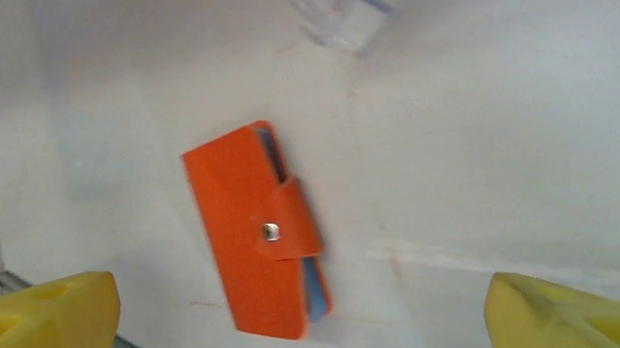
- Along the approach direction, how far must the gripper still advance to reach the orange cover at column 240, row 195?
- Approximately 10.7 cm
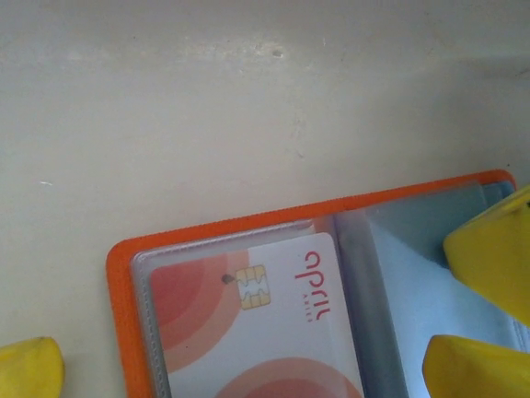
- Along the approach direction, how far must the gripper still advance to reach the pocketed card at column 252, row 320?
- Approximately 1.4 cm
